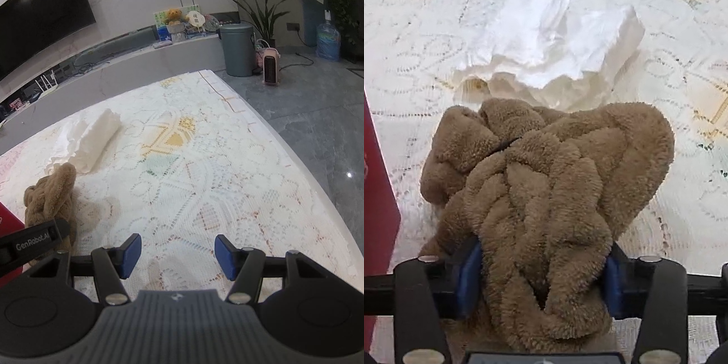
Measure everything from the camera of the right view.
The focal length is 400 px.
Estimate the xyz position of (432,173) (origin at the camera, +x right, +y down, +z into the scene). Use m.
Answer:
(-0.046, -0.003, 0.159)

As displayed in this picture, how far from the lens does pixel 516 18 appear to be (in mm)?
258

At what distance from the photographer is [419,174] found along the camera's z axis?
21.6 centimetres

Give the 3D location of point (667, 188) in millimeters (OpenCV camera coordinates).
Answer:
(68, 4, 219)

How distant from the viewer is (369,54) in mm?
289

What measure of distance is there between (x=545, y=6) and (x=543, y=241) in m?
0.202

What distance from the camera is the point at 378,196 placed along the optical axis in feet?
0.523

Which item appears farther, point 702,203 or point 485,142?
point 702,203

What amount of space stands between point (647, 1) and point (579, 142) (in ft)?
1.031

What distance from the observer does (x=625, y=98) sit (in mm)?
268

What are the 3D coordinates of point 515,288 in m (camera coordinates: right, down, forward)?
(-0.009, 0.032, 0.120)

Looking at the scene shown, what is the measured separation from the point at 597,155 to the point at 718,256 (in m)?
0.102

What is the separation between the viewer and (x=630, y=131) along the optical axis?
0.467 ft

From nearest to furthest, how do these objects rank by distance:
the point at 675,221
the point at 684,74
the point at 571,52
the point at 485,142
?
1. the point at 485,142
2. the point at 675,221
3. the point at 571,52
4. the point at 684,74

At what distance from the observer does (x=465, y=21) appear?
32.9cm

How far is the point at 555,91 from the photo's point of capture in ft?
0.761

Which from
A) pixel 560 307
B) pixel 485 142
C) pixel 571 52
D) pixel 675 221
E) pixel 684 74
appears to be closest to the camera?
pixel 560 307

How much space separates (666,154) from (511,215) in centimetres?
5.8

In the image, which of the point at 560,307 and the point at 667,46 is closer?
the point at 560,307

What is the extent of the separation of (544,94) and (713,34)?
216mm

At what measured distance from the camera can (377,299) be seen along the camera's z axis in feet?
0.287
